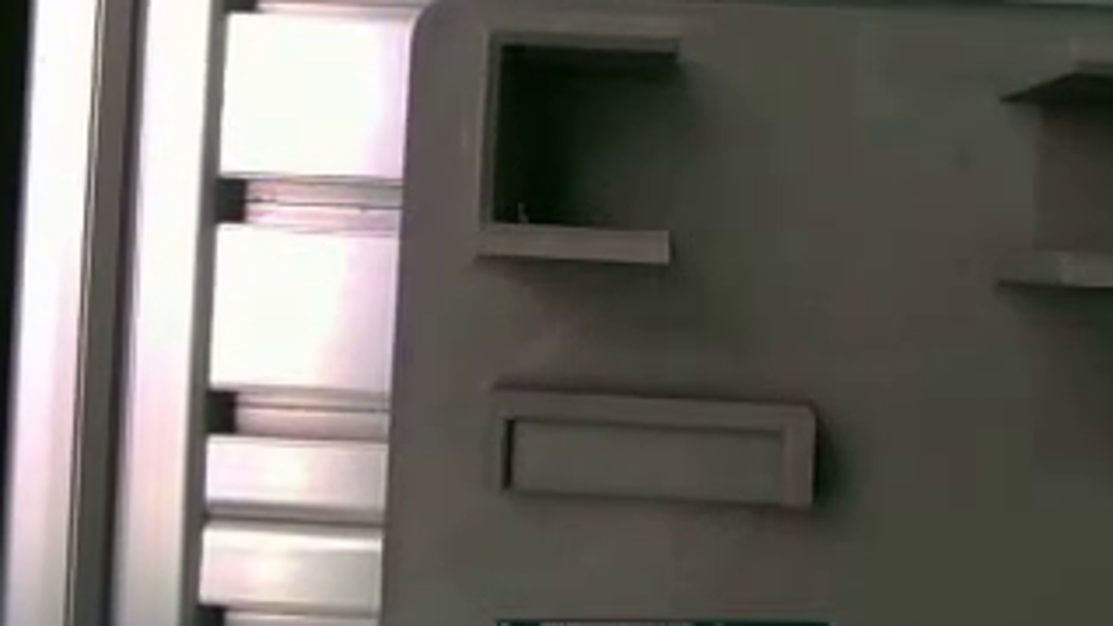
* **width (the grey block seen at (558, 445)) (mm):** 17
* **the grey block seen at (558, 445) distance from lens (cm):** 24.3
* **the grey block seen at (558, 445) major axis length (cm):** 5.5
